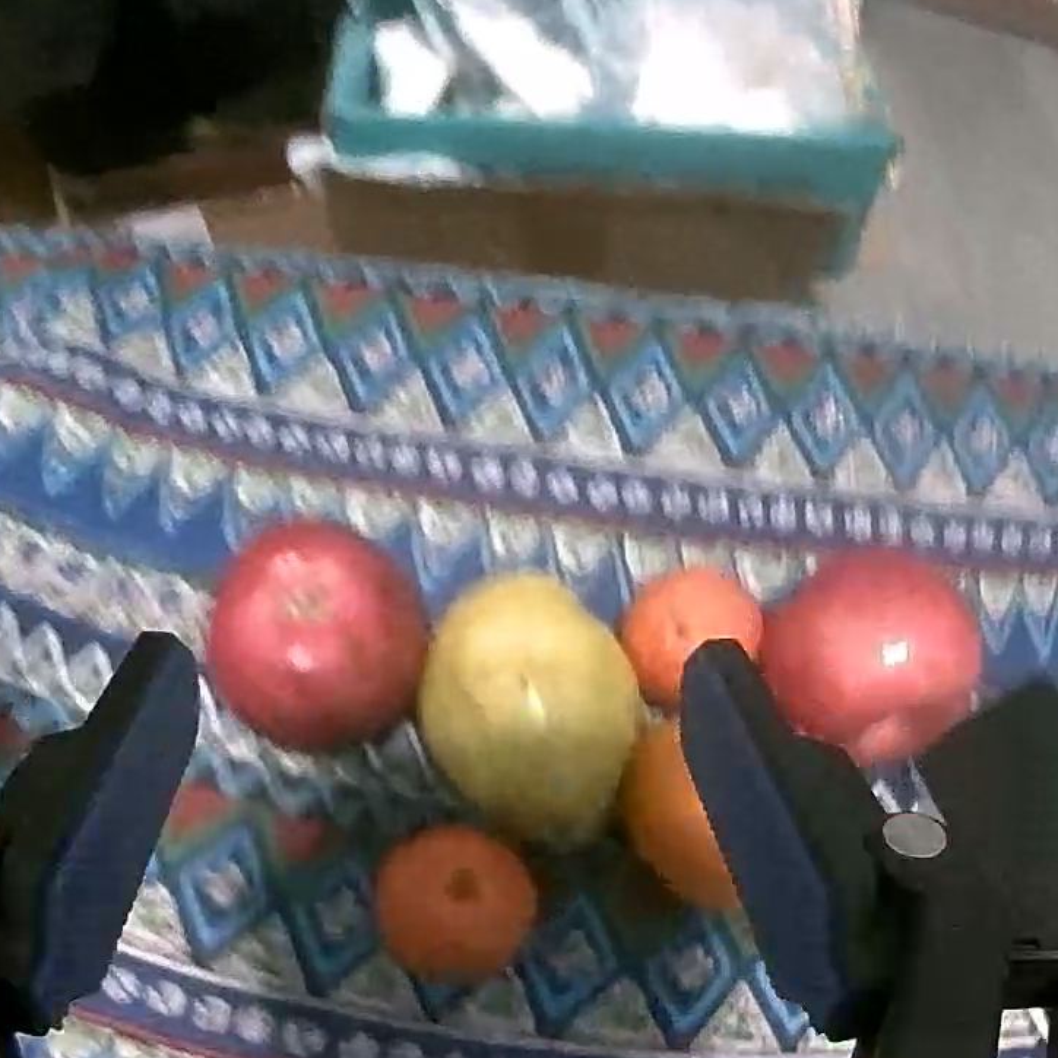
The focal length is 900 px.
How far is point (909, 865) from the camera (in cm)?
6.2
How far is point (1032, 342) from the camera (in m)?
0.866
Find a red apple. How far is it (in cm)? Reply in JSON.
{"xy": [314, 639], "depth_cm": 24.1}
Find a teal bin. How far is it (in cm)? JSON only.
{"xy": [835, 170], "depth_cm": 49.7}
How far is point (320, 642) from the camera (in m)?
0.241
